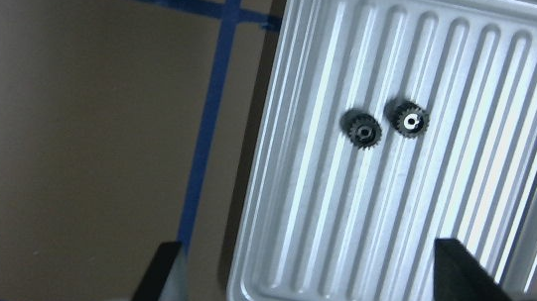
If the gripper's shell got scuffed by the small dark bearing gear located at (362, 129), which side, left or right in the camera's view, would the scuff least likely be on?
left
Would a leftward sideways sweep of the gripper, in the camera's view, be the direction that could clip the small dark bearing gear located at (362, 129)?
no
